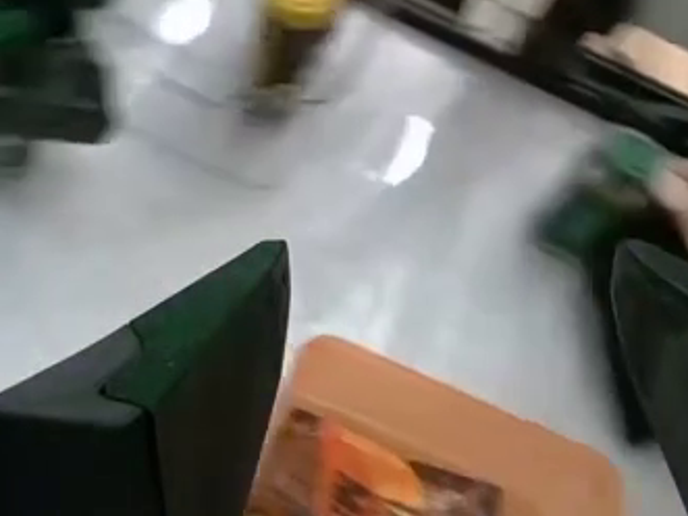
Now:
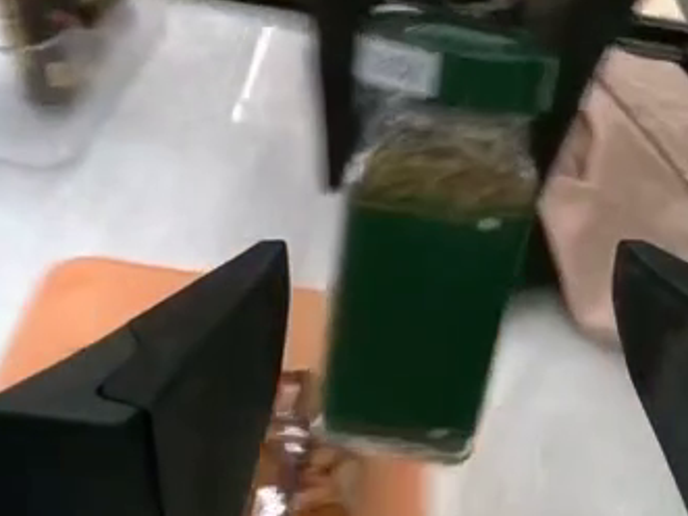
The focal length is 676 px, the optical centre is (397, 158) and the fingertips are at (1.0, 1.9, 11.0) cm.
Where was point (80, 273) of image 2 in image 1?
[325, 350]
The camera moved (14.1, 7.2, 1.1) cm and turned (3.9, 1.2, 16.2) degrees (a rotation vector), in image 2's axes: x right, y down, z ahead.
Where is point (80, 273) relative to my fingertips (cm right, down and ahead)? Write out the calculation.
Match in image 1: (325, 350)
Lens distortion: small
With the camera's turn undone = (325, 350) rotated by (-3.9, -1.2, -16.2) degrees = (373, 415)
Disparity in x = 373 - 80 = 293 px
Pixels from centre = 373 - 397 = -24 px
Depth = (focal length · move right - pixels from centre · move ahead) / disparity = (676 · 14.1 - (-24) · 1.1) / 293 = (9531.6 - (-26.4)) / 293 = 9558 / 293 = 32.6 cm
Right of the camera = (x - centre x) · depth / focal length = (80 - 397) · 32.6 / 676 = -15.3 cm
Down from the camera = (y - centre y) · depth / focal length = (273 - 158) · 32.6 / 676 = 5.5 cm
Offset = (right, down, depth) - fingertips = (-15.3, 5.5, 32.6) - (1.0, 1.9, 11.0) = (-16.3, 3.6, 21.6) cm
Between the fingers? no
